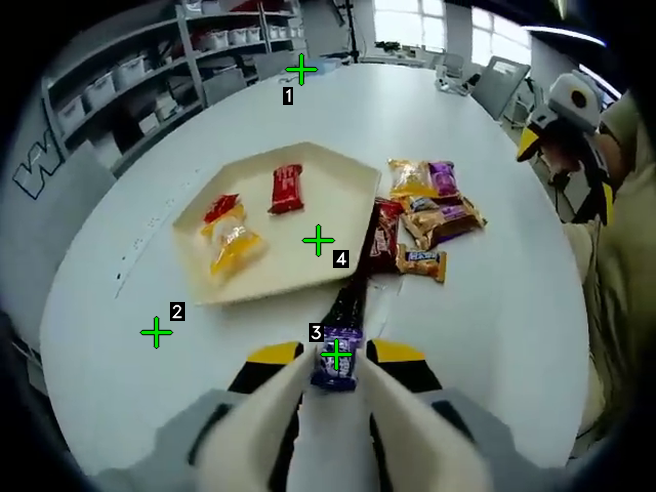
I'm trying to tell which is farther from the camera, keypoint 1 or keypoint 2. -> I'd go with keypoint 1.
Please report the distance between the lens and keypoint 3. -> 12 cm, roughly.
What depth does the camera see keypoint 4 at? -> Approximately 18 cm.
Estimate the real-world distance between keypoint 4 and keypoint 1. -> 157 cm or so.
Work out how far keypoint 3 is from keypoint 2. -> About 17 cm apart.
